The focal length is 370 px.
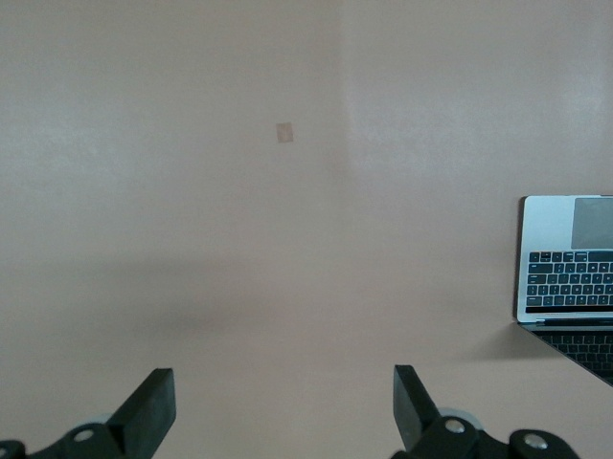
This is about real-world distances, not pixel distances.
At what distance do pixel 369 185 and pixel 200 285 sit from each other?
0.310 metres

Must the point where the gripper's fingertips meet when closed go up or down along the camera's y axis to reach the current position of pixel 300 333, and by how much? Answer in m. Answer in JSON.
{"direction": "down", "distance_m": 0.100}

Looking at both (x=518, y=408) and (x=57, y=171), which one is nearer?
(x=57, y=171)

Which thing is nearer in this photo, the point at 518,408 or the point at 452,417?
the point at 452,417

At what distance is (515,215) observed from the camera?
59.2 centimetres

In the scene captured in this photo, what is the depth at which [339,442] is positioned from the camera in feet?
2.070

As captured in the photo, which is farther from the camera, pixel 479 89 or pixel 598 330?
pixel 598 330

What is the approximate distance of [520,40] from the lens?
55.8 centimetres

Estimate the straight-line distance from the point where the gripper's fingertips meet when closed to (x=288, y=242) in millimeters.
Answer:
426

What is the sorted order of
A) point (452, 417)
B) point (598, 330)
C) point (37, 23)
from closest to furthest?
point (452, 417), point (37, 23), point (598, 330)

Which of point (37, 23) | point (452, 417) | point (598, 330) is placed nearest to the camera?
point (452, 417)

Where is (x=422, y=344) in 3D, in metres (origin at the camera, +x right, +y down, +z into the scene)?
(0.188, 0.185, 0.614)

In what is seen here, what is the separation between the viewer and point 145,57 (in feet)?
1.793

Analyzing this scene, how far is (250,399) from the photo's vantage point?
2.024 feet

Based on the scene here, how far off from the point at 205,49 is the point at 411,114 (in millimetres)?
324

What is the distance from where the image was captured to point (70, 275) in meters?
0.583

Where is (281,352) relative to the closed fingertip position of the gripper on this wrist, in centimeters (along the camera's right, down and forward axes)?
(-3.6, 13.3, 44.4)

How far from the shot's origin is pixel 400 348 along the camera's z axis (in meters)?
0.613

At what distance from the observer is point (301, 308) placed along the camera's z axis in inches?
23.63

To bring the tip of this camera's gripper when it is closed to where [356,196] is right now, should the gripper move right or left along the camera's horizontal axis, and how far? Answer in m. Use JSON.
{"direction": "right", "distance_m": 0.084}

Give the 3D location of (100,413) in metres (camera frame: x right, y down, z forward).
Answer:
(-0.349, 0.300, 0.612)

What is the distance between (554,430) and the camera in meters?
0.640

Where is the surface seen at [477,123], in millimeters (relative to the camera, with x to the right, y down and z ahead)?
(261, -171, 572)

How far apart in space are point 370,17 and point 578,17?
31.4 centimetres

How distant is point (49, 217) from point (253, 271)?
1.072ft

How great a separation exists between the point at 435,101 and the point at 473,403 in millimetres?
504

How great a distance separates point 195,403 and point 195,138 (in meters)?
0.432
